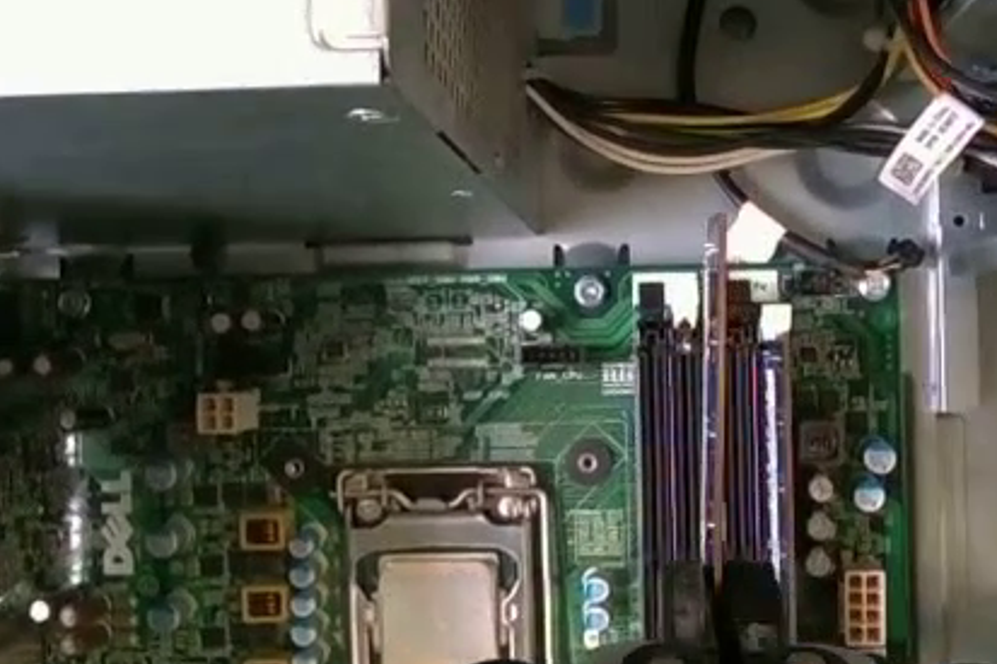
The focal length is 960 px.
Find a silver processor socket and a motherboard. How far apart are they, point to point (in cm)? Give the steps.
Silver processor socket: pixel (452, 539), depth ≈ 23.8 cm
Motherboard: pixel (247, 508), depth ≈ 23.6 cm
Offset across the image ≈ 5.2 cm
Depth offset = 23.8 − 23.6 = 0.2 cm
Straight-line distance = √(offset across the image² + depth offset²) = √(5.2² + 0.2²) = 5.2 cm
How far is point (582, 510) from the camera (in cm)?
24.3
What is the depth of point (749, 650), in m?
0.13
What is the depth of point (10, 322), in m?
0.24
